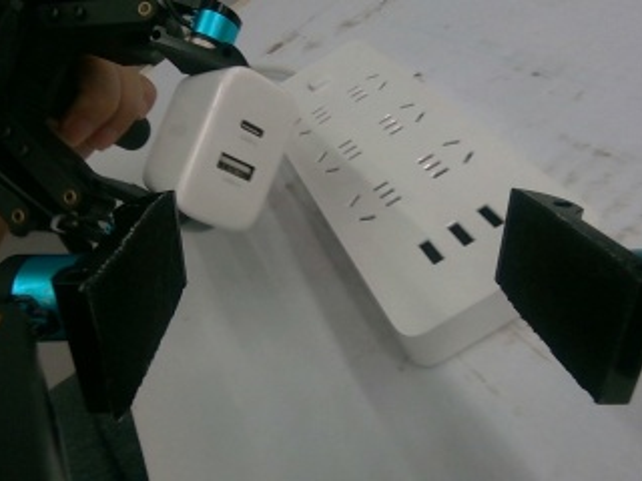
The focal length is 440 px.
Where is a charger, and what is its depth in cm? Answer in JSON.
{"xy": [215, 163], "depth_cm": 13.5}
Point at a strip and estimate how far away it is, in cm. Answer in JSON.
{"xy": [404, 191], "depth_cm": 20.1}
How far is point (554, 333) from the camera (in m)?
0.090
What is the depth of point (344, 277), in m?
0.222
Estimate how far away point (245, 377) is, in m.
0.210
